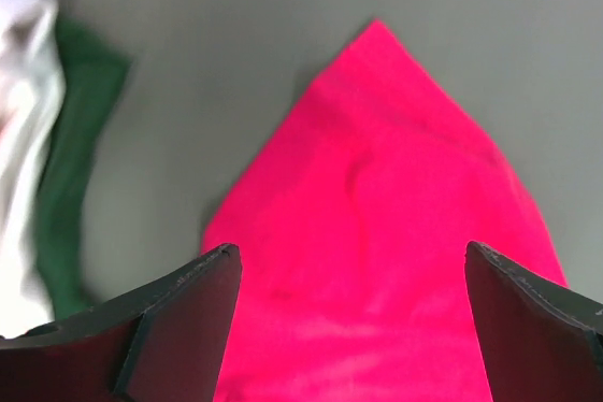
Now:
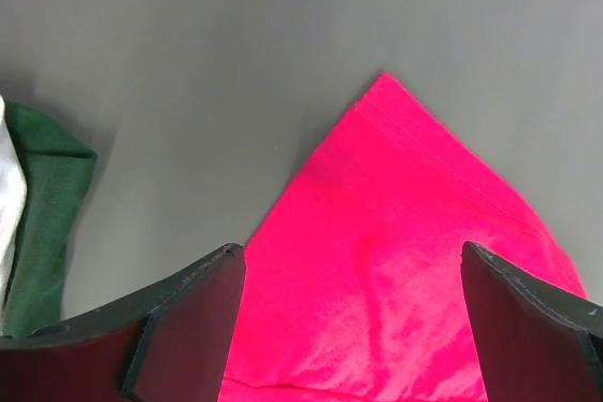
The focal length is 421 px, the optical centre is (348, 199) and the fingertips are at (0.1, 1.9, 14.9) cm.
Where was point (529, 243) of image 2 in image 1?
[498, 181]
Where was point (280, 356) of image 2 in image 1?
[274, 269]
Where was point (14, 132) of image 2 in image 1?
[59, 40]
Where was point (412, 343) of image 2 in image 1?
[394, 264]
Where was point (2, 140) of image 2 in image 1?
[50, 45]
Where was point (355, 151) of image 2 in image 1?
[348, 85]
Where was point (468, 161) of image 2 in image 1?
[444, 103]
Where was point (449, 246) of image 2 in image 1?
[429, 176]
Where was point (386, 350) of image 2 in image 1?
[370, 270]
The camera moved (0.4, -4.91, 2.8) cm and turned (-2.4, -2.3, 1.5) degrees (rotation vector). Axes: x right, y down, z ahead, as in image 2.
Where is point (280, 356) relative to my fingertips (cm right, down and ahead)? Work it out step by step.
Same point in image 1: (274, 269)
Lens distortion: small
Corrected for the turn = (274, 269) rotated by (2.4, 2.3, -1.5) degrees = (293, 252)
Shift in y = 252 - 356 = -104 px
Pixels from centre = 252 - 199 = 53 px
Depth = (focal length * move down - pixels from centre * move ahead) / shift = (421 * (-4.91) - 53 * 2.8) / (-104) = (-2067.11 - 148.4) / (-104) = -2215.51 / (-104) = 21.3 cm
Right of the camera = (x - centre x) * depth / focal length = (280 - 348) * 21.3 / 421 = -3.4 cm
Down from the camera = (y - centre y) * depth / focal length = (356 - 199) * 21.3 / 421 = 7.9 cm
Offset = (right, down, depth) - fingertips = (-3.4, 7.9, 21.3) - (0.1, 1.9, 14.9) = (-3.5, 6.0, 6.4) cm
Would closing now pinch that exact spot? no
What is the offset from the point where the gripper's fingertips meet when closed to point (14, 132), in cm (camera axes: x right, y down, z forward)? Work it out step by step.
Same point in image 1: (59, 40)
Lens distortion: small
Corrected for the turn = (59, 40) rotated by (2.4, 2.3, -1.5) degrees = (75, 31)
Shift in y = 31 - 132 = -101 px
Pixels from centre = 31 - 199 = -168 px
Depth = (focal length * move down - pixels from centre * move ahead) / shift = (421 * (-4.91) - (-168) * 2.8) / (-101) = (-2067.11 - (-470.4)) / (-101) = -1596.71 / (-101) = 15.8 cm
Right of the camera ~ -12.7 cm
Down from the camera ~ -2.5 cm
Offset = (right, down, depth) - fingertips = (-12.7, -2.5, 15.8) - (0.1, 1.9, 14.9) = (-12.8, -4.4, 0.9) cm
Would closing now pinch that exact spot? no
